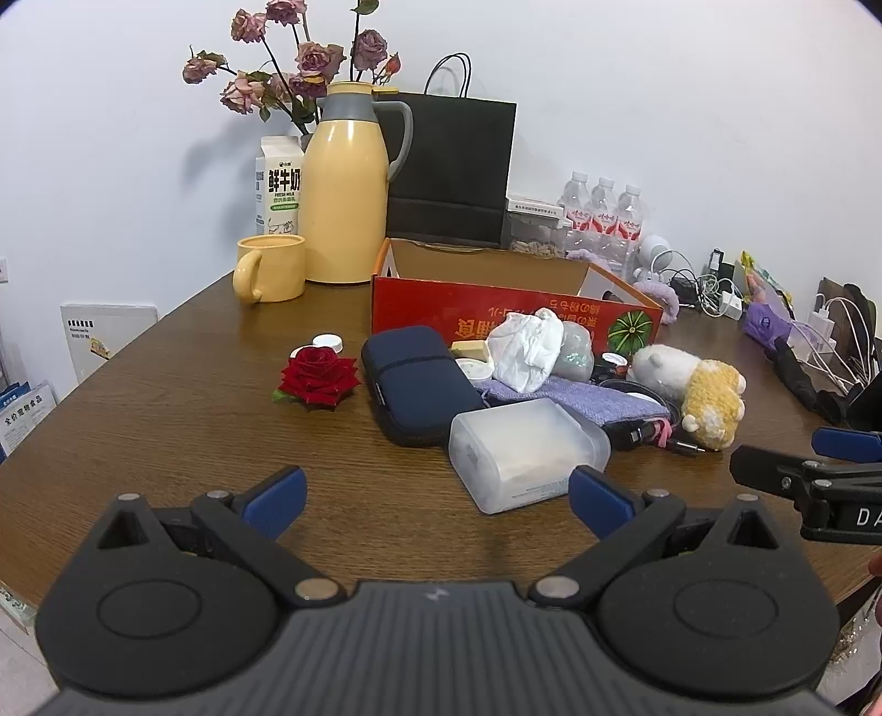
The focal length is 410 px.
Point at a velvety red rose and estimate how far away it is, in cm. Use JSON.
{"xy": [318, 376], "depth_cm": 29.3}
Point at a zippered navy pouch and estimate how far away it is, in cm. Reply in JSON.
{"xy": [414, 380], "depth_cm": 29.7}
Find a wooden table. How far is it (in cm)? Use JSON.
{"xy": [166, 419], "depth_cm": 26.4}
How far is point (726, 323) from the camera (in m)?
0.70
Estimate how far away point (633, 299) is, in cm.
47.9
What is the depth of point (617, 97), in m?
0.67
